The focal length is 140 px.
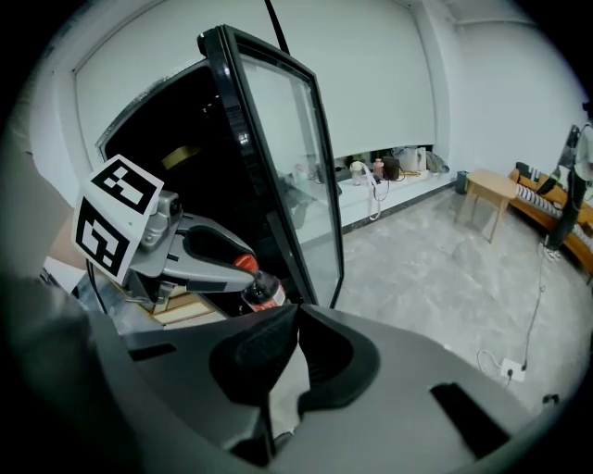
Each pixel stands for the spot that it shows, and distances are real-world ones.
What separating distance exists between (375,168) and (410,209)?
724 mm

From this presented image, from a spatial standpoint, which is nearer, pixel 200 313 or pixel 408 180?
pixel 200 313

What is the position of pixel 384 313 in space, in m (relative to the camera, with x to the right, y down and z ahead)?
(0.498, 0.446, 0.669)

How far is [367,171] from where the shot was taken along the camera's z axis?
41.43 inches

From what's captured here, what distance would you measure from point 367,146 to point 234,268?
1456 mm

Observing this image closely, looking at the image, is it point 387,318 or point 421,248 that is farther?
point 421,248

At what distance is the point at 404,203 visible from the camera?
133.5 centimetres

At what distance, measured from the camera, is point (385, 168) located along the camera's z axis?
107.6cm

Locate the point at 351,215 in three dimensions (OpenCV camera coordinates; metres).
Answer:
(0.475, -0.185, 1.193)

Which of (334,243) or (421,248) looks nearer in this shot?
(334,243)

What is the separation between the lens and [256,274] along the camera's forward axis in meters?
0.171

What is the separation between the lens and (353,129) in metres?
0.973

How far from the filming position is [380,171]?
3.575 ft

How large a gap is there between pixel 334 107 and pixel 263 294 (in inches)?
52.05

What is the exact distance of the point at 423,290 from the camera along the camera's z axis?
2.228 ft

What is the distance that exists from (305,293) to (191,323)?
118.6cm

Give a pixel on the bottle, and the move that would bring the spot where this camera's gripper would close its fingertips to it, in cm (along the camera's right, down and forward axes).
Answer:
[259, 293], offset (-4.4, 2.3, 6.7)

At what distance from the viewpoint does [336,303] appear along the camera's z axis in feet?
2.652
